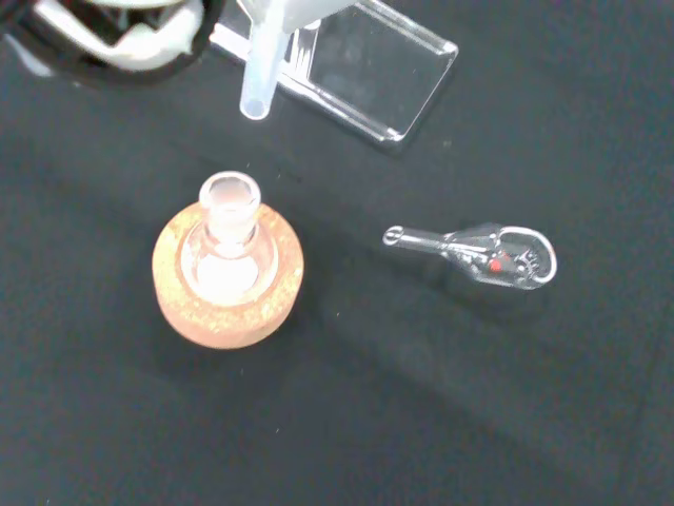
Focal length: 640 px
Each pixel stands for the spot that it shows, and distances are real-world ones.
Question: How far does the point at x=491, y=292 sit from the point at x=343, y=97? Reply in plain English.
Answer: Approximately 16.3 cm.

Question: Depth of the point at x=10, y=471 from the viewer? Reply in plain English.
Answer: About 31.1 cm from the camera.

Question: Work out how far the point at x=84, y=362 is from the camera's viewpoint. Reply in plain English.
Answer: 33.7 cm from the camera.

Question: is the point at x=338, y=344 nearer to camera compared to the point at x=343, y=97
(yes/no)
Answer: Yes

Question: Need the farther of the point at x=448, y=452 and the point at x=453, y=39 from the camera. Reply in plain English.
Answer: the point at x=453, y=39

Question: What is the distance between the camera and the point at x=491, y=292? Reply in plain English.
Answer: I'd say 39.8 cm.

